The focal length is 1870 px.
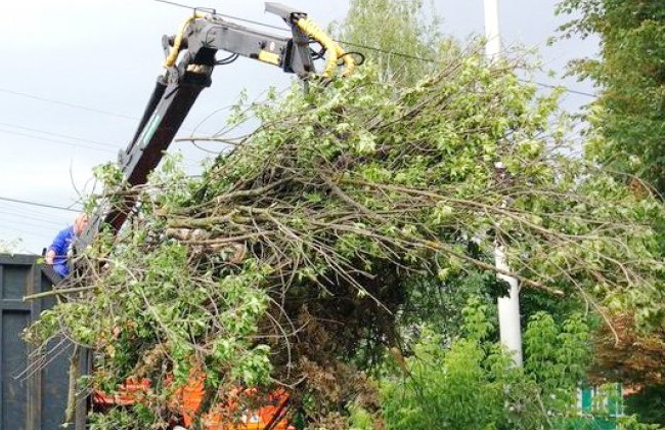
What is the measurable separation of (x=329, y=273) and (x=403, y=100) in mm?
1333

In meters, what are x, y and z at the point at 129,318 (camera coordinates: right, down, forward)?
(-1.22, 0.62, 11.22)

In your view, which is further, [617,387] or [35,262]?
[617,387]

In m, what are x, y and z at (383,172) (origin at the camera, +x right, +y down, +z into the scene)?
(0.32, -0.27, 11.85)

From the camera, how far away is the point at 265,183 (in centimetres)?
1233

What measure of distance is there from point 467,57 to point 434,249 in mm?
2123

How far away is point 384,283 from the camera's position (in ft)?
43.2

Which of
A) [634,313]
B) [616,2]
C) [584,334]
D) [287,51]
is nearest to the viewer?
[634,313]

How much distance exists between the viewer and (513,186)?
12234 mm

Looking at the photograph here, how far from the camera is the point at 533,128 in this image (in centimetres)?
1273

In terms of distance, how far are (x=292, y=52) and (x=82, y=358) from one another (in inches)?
113

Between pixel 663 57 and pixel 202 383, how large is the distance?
1251cm

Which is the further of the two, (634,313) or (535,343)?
(535,343)

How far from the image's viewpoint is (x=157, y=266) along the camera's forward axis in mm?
11146

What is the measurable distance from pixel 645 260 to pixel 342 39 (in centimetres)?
4090

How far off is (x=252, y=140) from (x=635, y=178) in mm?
2651

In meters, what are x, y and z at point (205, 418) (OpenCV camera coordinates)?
(-0.80, 1.27, 11.76)

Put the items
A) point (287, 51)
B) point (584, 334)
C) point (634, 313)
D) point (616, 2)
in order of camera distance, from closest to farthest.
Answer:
point (634, 313), point (287, 51), point (584, 334), point (616, 2)

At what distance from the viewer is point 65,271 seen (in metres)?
13.4

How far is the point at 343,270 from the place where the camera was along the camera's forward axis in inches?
454

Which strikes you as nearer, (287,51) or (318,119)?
(318,119)

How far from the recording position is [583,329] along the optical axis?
666 inches

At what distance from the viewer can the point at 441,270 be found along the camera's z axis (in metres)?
11.3
